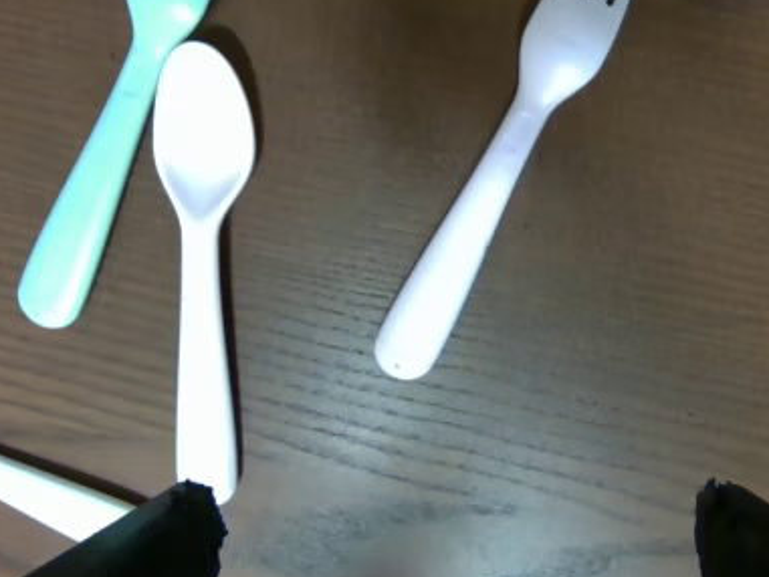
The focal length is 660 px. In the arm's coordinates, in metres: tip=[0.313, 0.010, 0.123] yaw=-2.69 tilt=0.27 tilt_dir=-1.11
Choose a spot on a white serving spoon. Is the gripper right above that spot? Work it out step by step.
White serving spoon: pixel (206, 146)
Going straight down, the gripper lands at: (450, 314)
Error right in the picture ~ -0.078 m
Error up in the picture ~ 0.055 m
Picture right, in the arm's axes = (cos(yaw), sin(yaw)) = (cos(-2.69), sin(-2.69)) = (-0.900, -0.436)
Picture up, in the arm's axes = (-sin(yaw), cos(yaw)) = (0.436, -0.900)
Move = error right * picture right + error up * picture up = -0.078 * (-0.900, -0.436) + 0.055 * (0.436, -0.900) = (0.094, -0.015) m
Target = tip + move = (0.313, 0.010) + (0.094, -0.015) = (0.407, -0.005) m
Length of the move = sqrt(0.094**2 + (-0.015)**2) = 0.095 m
Lined up (within 0.02 m)? 0.095 >= 0.02, so no
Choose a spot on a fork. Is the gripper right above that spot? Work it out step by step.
Fork: pixel (578, 15)
Going straight down, the gripper lands at: (450, 314)
Error right in the picture ~ 0.037 m
Error up in the picture ~ 0.095 m
Picture right, in the arm's axes = (cos(yaw), sin(yaw)) = (cos(-2.69), sin(-2.69)) = (-0.900, -0.436)
Picture up, in the arm's axes = (-sin(yaw), cos(yaw)) = (0.436, -0.900)
Move = error right * picture right + error up * picture up = 0.037 * (-0.900, -0.436) + 0.095 * (0.436, -0.900) = (0.008, -0.102) m
Target = tip + move = (0.313, 0.010) + (0.008, -0.102) = (0.321, -0.092) m
Length of the move = sqrt(0.008**2 + (-0.102)**2) = 0.102 m
Lined up (within 0.02 m)? 0.102 >= 0.02, so no
